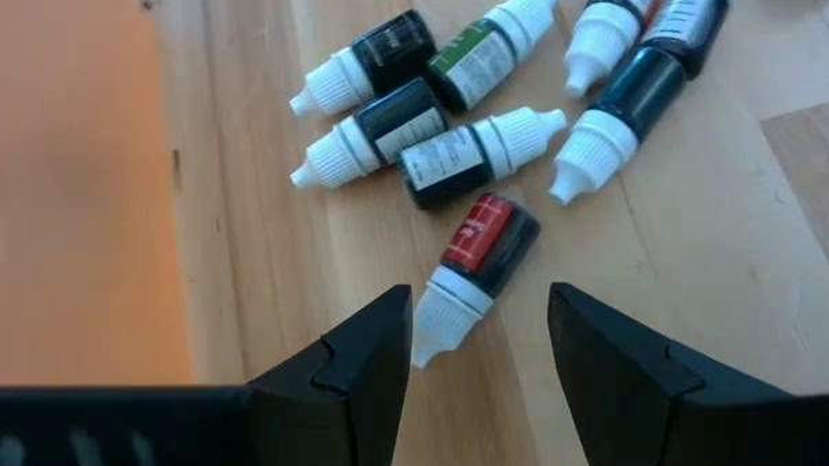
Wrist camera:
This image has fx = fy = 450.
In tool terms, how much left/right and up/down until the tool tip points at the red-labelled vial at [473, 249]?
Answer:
2mm to the left, then 12mm up
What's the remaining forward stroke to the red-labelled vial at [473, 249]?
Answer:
7mm
